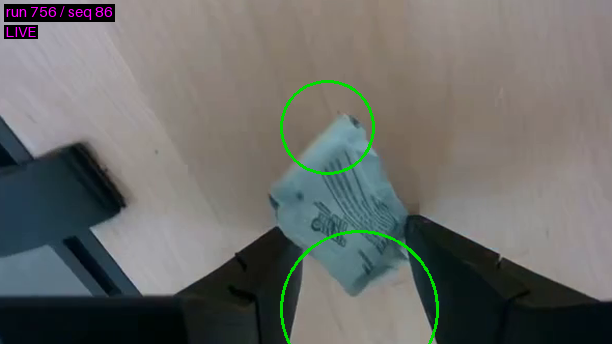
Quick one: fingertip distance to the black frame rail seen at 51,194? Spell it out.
nine centimetres
